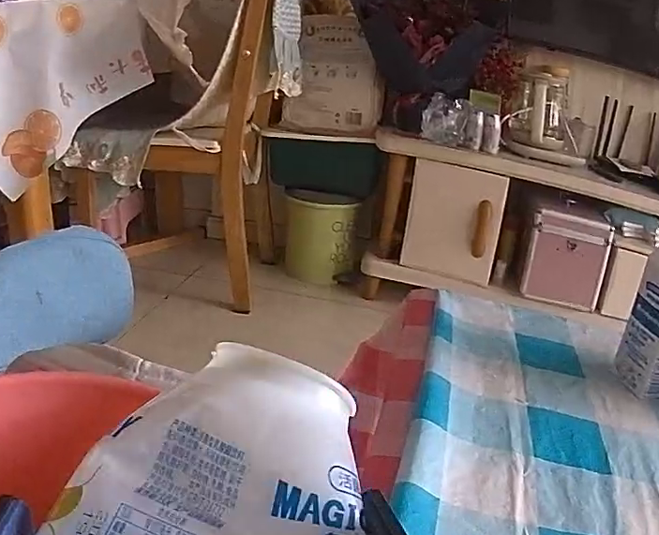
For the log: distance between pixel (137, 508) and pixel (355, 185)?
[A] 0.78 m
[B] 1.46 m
[B]
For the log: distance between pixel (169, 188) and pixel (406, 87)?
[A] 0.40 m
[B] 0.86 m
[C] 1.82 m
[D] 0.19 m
[B]
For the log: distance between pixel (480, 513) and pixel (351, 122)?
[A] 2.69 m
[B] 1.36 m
[B]
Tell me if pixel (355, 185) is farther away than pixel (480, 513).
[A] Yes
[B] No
[A]
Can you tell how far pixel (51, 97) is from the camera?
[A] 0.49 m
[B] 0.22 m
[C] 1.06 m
[C]
